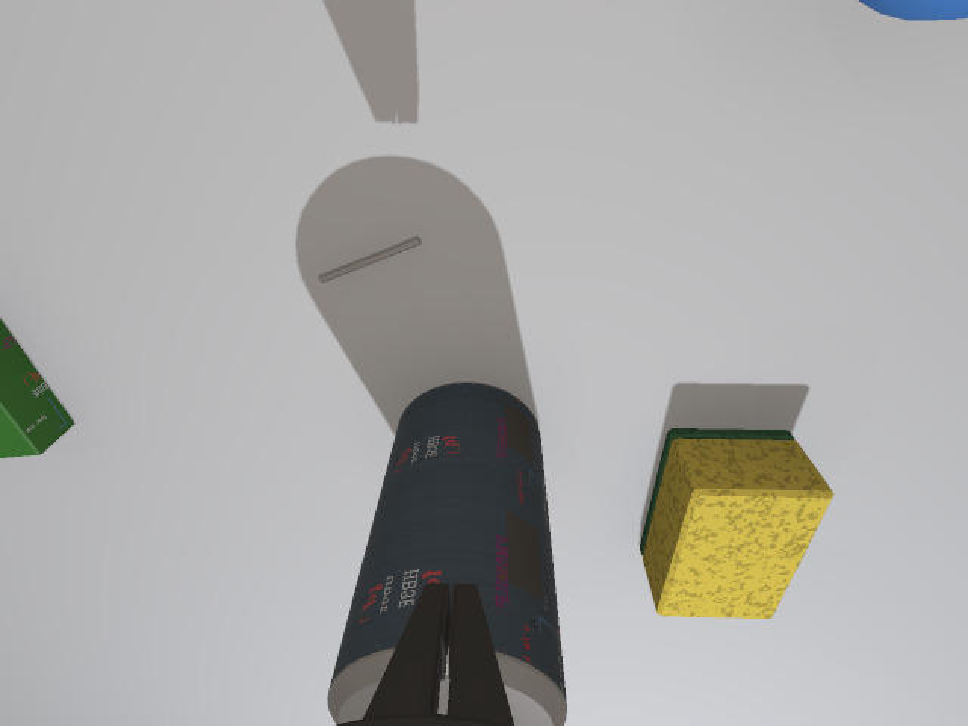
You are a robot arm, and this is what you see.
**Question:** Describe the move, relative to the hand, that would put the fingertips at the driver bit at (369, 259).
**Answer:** Left by 3.5 centimeters, up by 7.1 centimeters and forward by 9.7 centimeters

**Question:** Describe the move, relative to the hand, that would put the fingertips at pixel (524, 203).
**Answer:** Right by 2.2 centimeters, up by 9.1 centimeters and forward by 9.3 centimeters

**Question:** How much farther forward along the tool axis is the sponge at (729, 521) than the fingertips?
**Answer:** 8.6 centimeters

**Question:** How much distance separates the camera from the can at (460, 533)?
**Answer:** 15.6 centimeters

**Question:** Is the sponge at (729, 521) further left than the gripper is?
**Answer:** No

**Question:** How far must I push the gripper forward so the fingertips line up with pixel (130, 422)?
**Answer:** 12.8 centimeters

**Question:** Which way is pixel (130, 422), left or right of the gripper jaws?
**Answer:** Left

